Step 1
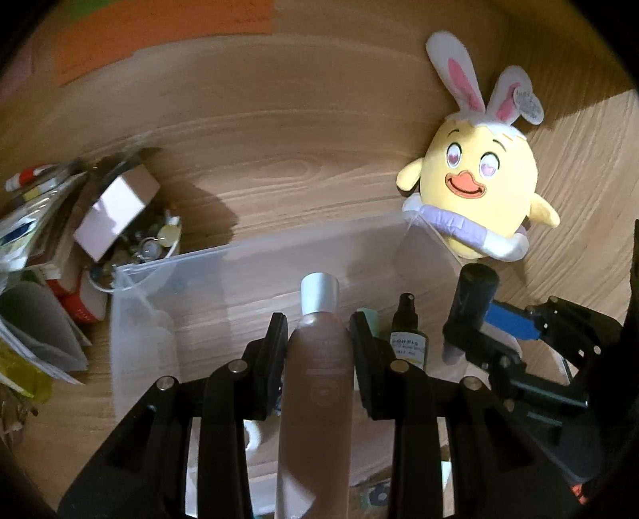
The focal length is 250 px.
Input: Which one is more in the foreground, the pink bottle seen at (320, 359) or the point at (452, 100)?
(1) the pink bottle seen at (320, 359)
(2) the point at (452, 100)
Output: 1
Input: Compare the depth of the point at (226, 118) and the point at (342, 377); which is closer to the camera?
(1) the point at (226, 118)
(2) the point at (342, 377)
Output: 2
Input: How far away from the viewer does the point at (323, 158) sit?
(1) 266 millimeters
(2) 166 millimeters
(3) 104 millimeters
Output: 1
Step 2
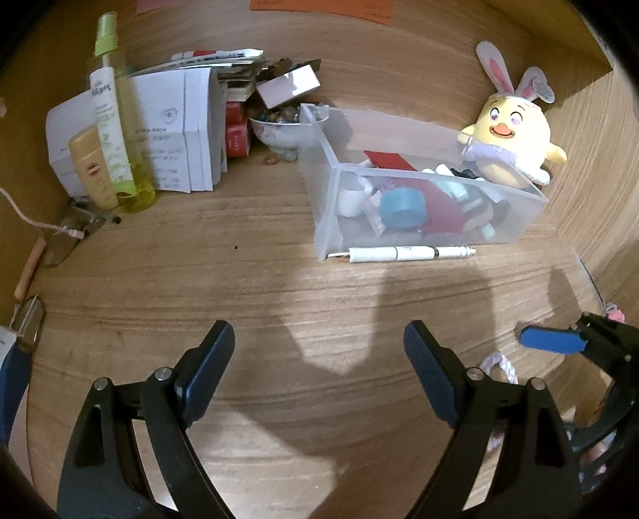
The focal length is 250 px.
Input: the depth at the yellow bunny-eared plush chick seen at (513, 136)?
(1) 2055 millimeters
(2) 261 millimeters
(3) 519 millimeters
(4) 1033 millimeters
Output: 2
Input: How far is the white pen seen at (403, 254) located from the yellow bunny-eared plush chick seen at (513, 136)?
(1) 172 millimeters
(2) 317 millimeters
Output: 2
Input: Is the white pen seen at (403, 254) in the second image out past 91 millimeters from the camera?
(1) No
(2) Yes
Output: 2
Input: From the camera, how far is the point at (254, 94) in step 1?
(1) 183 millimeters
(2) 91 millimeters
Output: 1
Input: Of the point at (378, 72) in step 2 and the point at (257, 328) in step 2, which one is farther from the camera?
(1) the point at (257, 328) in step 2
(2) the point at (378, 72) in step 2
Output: 2
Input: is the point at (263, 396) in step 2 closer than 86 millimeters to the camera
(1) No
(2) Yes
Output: 1
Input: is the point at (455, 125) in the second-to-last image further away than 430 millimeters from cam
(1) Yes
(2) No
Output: 2
